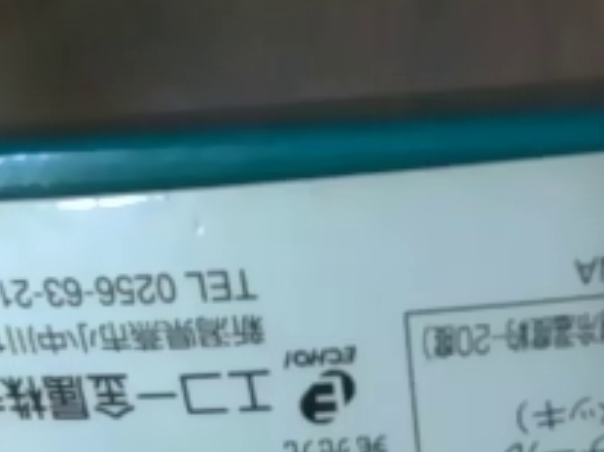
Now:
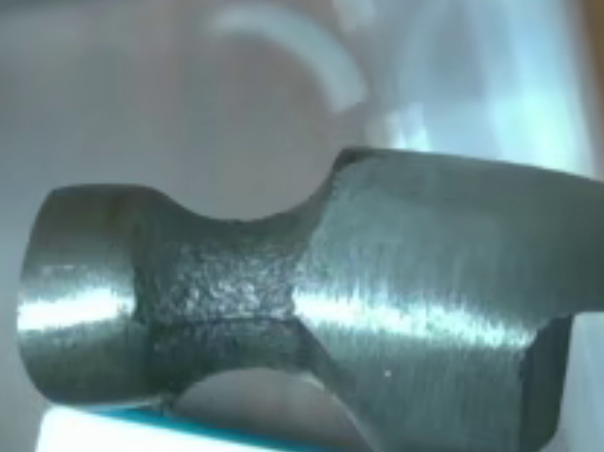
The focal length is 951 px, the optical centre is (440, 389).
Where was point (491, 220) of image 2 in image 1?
moved
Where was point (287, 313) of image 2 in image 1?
moved
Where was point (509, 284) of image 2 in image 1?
moved
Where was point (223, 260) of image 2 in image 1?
moved
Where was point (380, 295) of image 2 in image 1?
out of view
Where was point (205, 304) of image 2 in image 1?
out of view
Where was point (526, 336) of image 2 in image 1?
moved
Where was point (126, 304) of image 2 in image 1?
out of view
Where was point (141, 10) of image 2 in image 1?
out of view
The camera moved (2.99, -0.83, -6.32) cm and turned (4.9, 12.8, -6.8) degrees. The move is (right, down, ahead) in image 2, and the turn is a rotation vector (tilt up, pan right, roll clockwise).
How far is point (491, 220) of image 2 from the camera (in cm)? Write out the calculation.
Match in image 1: it moved, so can't triangulate
Depth ≈ 7.1 cm
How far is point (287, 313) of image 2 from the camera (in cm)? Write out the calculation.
Match in image 1: it moved, so can't triangulate
Depth ≈ 7.2 cm
